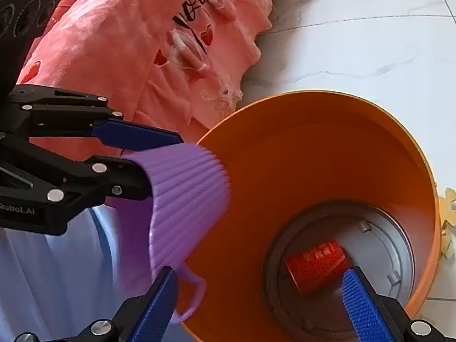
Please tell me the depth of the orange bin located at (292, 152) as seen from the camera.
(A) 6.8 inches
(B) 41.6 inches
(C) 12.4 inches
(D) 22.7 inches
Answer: (C)
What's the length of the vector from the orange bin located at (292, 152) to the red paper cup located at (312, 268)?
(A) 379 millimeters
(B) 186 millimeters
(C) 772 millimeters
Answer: (B)
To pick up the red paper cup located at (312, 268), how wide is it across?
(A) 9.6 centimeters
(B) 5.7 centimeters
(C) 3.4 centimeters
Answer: (B)
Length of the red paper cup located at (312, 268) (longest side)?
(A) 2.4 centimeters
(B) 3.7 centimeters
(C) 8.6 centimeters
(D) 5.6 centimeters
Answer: (C)
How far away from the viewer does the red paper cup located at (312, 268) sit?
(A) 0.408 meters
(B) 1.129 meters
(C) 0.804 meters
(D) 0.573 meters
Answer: (A)
